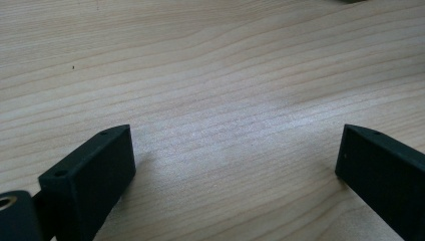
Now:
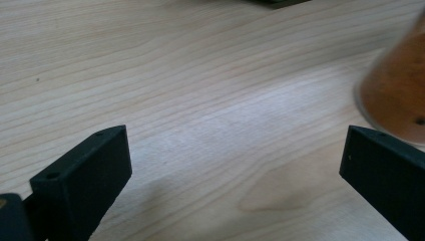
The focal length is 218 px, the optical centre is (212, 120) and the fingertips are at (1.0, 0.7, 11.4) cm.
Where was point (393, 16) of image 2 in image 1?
out of view
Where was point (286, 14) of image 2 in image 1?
[363, 10]
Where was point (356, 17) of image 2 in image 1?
out of view
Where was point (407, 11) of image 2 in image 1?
out of view
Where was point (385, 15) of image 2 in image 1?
out of view
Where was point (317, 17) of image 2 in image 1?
[405, 16]
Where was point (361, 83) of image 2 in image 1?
out of view
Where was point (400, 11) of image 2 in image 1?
out of view
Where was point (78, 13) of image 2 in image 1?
out of view
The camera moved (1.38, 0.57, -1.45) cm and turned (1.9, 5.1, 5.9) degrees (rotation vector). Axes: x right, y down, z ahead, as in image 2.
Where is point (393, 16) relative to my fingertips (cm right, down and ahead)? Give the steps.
Match in image 1: out of view, so can't triangulate
Depth: about 12.1 cm
Right of the camera = (x - centre x) * depth / focal length = (393 - 212) * 12.1 / 218 = 10.0 cm
Down from the camera = (y - centre y) * depth / focal length = (16 - 120) * 12.1 / 218 = -5.8 cm
Offset = (right, down, depth) - fingertips = (10.0, -5.8, 12.1) - (1.0, 0.7, 11.4) = (9.0, -6.5, 0.7) cm
Would the fingertips close on that exact spot? no
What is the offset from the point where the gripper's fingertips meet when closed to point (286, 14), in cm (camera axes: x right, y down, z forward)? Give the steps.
Match in image 1: (363, 10)
Lens distortion: small
With the camera's turn undone = (363, 10) rotated by (-1.9, -5.1, -5.9) degrees = (323, 11)
Disparity in x = 323 - 286 = 37 px
Pixels from centre = 323 - 212 = 111 px
Depth = (focal length * move right - pixels from centre * move ahead) / disparity = (218 * 1.38 - 111 * (-1.45)) / 37 = (300.84 - (-160.95)) / 37 = 461.79 / 37 = 12.5 cm
Right of the camera = (x - centre x) * depth / focal length = (286 - 212) * 12.5 / 218 = 4.2 cm
Down from the camera = (y - centre y) * depth / focal length = (14 - 120) * 12.5 / 218 = -6.1 cm
Offset = (right, down, depth) - fingertips = (4.2, -6.1, 12.5) - (1.0, 0.7, 11.4) = (3.2, -6.8, 1.1) cm
Would the fingertips close on that exact spot? no
